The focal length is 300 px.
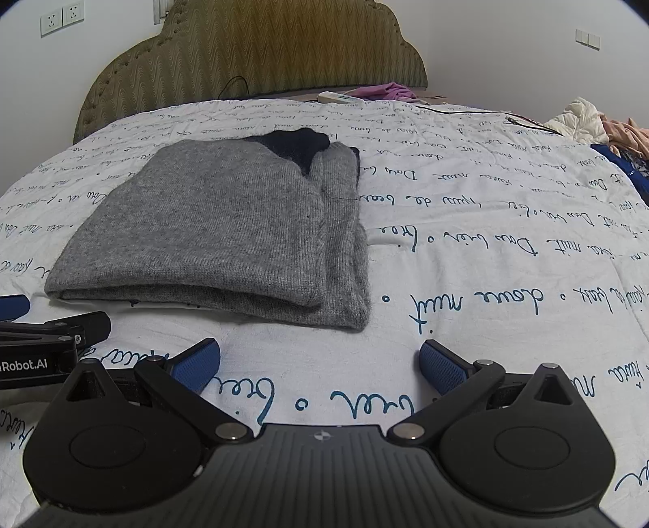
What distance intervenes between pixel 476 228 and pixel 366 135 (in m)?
0.267

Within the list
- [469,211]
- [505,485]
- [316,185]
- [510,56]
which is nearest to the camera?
[505,485]

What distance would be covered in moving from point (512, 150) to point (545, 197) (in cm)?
18.4

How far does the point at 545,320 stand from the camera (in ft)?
0.447

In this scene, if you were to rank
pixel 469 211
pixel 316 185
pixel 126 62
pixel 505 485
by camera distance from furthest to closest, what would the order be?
pixel 126 62 > pixel 469 211 > pixel 316 185 > pixel 505 485

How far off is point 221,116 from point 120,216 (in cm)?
45.0

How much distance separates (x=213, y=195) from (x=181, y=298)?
0.084m

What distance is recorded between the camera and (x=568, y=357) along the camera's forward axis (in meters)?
0.116

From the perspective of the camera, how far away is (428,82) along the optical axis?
1.768 metres

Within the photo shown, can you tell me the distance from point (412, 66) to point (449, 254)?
198.0 centimetres

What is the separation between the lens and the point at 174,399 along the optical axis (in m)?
0.062

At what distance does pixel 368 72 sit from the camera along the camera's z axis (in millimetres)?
1381

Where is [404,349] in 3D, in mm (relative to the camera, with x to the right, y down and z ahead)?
(39, 36, 137)

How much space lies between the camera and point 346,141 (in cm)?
37.8

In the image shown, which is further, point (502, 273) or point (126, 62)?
point (126, 62)

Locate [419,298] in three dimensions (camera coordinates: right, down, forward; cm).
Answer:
(5.5, 1.5, 16.4)

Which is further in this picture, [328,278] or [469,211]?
[469,211]

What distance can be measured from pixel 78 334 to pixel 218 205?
122 mm

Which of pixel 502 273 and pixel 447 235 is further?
pixel 447 235

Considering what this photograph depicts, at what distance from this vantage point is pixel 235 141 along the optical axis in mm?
269

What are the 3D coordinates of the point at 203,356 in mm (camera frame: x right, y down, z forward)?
(-47, 34, 111)

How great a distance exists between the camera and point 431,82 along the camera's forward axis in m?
1.746

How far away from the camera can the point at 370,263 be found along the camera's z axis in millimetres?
184
